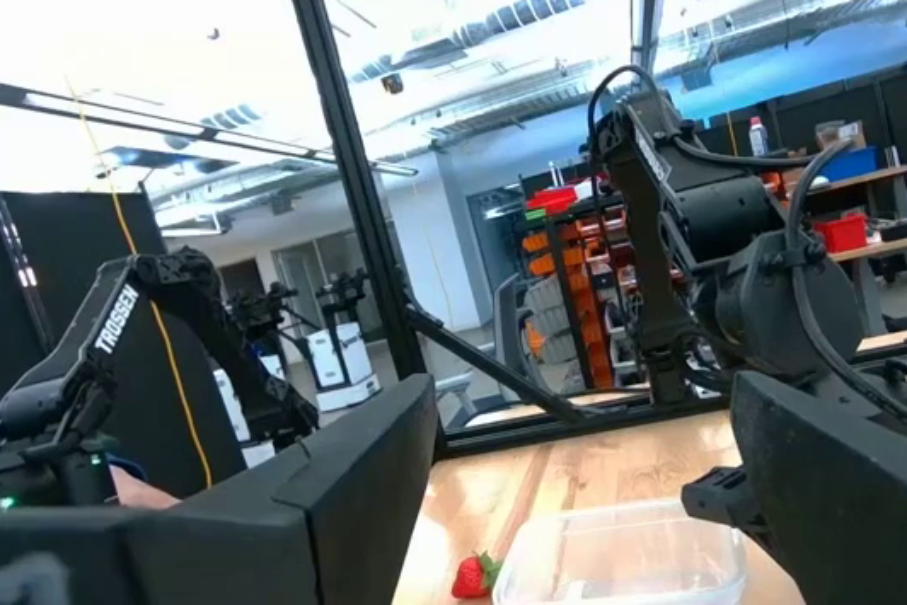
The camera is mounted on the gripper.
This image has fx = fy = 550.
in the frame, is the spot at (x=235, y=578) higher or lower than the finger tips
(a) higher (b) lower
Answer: (b) lower
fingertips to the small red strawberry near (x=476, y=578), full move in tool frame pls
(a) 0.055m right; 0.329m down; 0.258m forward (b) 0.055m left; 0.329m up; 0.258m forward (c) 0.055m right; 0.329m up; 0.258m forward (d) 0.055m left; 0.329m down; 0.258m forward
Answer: (d) 0.055m left; 0.329m down; 0.258m forward
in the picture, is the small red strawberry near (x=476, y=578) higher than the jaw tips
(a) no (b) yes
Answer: (a) no
